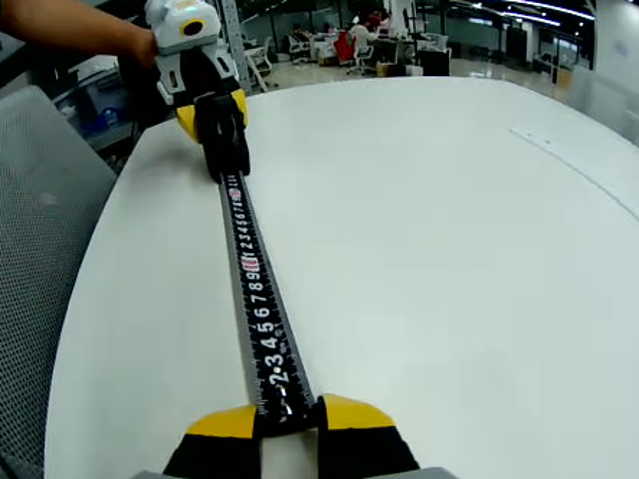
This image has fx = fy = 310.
Checking: how far is the blade at (259, 321) from my camera right now (cm)? Round it. Answer in JSON. -> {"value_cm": 15}
is pixel (304, 217) closer than 37 cm to the camera
Answer in JSON. -> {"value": true}
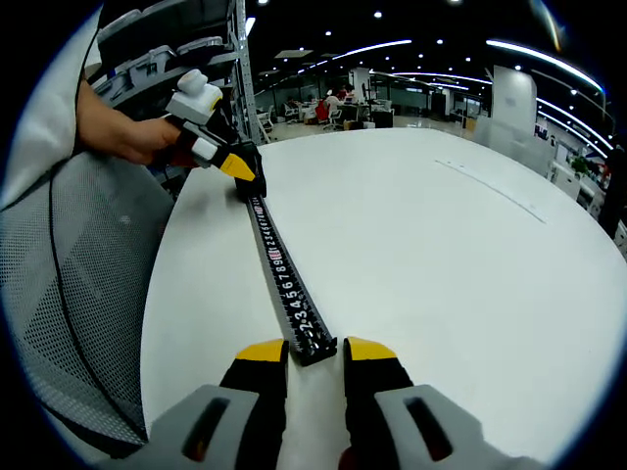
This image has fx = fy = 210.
Checking: how far is the blade at (283, 274) from my camera right now (cm)? Round it. Answer in JSON. -> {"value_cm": 17}
is the tape measure at (244, 181) closer than 60 cm to the camera
Answer in JSON. -> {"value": true}
